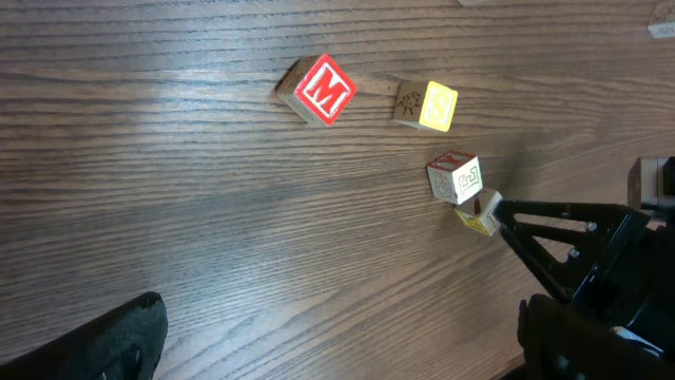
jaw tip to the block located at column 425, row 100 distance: 0.18 meters
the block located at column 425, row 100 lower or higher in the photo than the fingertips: higher
